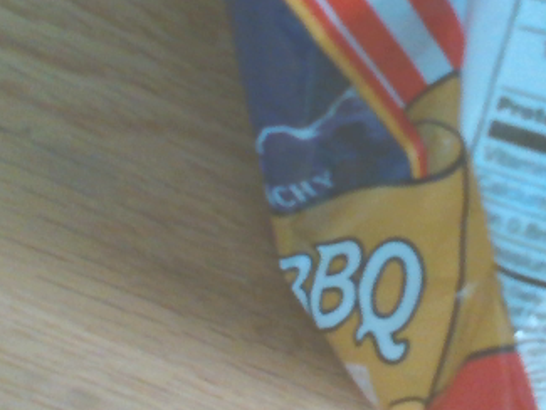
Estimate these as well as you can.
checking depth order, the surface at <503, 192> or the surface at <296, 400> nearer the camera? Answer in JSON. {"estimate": "surface at <503, 192>"}
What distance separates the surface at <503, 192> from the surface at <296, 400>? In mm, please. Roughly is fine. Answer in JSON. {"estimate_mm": 85}
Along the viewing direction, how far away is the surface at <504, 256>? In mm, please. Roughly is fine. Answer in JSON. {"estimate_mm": 106}
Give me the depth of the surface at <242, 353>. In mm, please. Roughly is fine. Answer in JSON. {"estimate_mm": 173}
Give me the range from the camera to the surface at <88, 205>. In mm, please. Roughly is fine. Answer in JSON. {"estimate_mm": 156}
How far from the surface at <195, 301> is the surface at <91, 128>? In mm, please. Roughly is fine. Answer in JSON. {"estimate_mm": 34}
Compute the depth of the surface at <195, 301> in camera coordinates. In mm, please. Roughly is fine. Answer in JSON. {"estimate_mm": 167}
